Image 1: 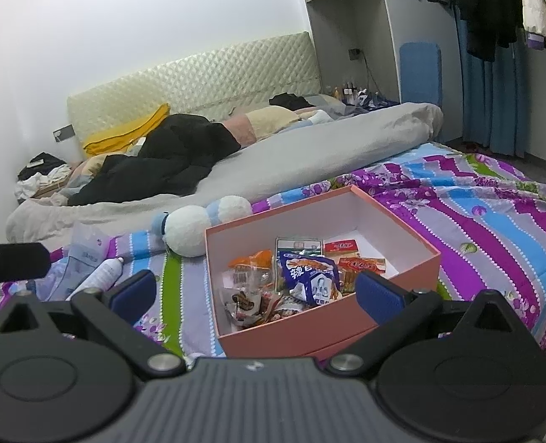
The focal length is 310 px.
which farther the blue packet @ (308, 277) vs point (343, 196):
point (343, 196)
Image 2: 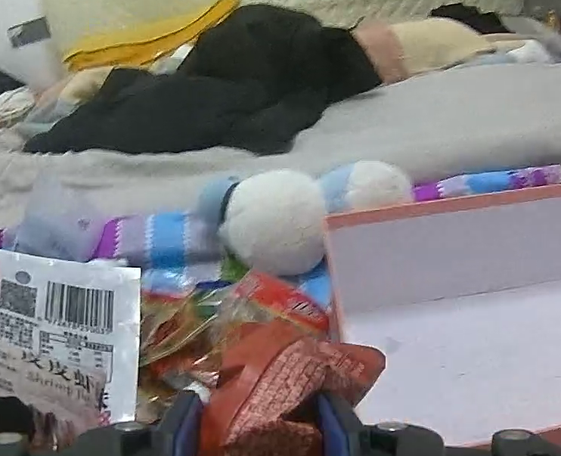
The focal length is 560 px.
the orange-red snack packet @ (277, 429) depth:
12 cm
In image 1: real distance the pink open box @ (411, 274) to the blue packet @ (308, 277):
18 cm
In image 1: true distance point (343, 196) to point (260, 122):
88 cm
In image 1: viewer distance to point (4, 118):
148 cm
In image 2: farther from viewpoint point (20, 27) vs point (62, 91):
point (20, 27)
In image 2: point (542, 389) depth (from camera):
44 cm
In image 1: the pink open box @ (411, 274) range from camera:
41 cm
